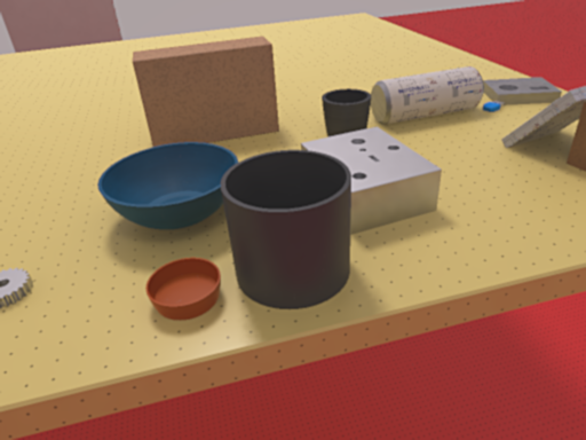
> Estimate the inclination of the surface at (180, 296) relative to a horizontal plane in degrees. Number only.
0
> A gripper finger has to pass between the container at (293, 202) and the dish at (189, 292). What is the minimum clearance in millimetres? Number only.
11
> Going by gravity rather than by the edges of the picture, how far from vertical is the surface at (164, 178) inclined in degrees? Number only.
40
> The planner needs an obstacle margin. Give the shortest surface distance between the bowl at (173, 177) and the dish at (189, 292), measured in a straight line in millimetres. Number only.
41
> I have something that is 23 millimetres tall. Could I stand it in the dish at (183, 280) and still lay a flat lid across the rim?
No
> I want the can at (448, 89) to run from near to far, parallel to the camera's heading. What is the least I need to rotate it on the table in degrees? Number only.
75
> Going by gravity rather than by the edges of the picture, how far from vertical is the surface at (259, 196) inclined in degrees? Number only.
0
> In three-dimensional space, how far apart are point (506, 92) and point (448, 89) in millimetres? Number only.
105
